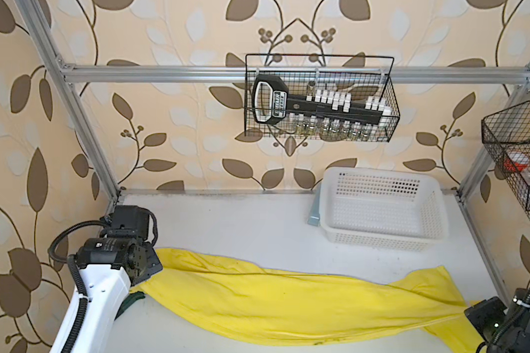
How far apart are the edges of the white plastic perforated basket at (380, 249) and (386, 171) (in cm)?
26.9
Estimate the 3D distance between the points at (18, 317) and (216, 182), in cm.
67.7
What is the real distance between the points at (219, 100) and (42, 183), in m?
0.500
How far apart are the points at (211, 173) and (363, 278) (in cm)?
58.7
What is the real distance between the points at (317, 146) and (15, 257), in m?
0.839
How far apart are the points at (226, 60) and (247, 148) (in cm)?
27.8
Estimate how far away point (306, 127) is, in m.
0.910
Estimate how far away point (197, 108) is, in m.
1.027
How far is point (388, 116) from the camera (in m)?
0.846
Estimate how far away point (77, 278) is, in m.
0.495
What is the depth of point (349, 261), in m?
1.065
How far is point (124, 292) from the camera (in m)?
0.533
